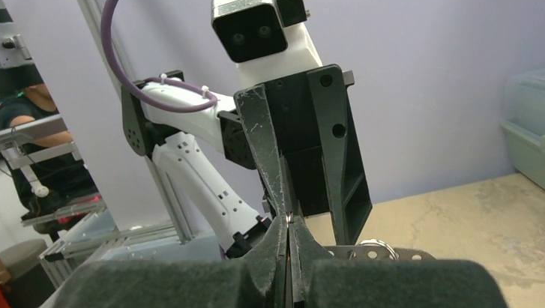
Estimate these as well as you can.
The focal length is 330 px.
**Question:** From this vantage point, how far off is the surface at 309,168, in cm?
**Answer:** 22 cm

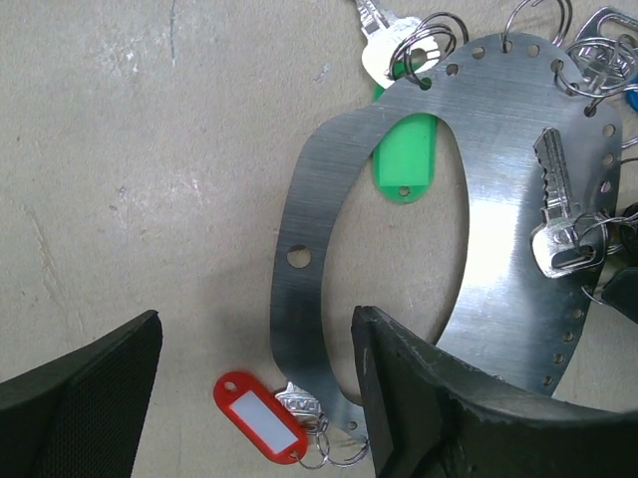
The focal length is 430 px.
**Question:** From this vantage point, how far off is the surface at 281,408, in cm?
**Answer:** 18 cm

